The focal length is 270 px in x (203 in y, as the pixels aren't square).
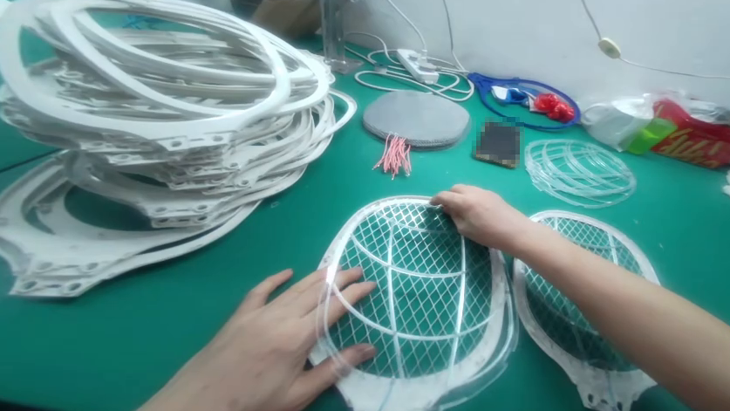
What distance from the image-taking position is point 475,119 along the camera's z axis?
465mm

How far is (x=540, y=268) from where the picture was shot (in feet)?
0.745

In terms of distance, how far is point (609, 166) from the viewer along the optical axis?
0.402 meters

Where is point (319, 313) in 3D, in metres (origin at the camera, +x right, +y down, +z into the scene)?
(-0.026, 0.099, 0.242)

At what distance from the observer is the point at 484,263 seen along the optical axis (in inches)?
11.65

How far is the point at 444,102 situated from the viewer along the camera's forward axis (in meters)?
0.495

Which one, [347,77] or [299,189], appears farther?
[347,77]

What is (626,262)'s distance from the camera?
0.954ft

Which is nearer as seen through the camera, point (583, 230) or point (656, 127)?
point (583, 230)

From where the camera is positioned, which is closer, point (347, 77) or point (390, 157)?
point (390, 157)

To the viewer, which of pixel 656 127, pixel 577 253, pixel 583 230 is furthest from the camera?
pixel 656 127

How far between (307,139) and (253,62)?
0.198 metres

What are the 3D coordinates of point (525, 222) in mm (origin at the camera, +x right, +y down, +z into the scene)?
(149, 26, 240)

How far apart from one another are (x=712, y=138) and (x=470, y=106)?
1.770 feet

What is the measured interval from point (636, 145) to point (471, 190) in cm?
48.3

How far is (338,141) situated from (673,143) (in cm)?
69.8

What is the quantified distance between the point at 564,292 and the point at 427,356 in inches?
5.17

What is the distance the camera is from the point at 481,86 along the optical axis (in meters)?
0.555

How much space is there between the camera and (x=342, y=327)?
0.891ft

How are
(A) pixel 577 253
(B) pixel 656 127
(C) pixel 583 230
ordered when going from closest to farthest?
(A) pixel 577 253, (C) pixel 583 230, (B) pixel 656 127

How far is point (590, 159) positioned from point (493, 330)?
1.423ft

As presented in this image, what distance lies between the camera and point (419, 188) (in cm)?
36.8

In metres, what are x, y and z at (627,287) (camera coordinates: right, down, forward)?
(0.197, 0.089, 0.180)
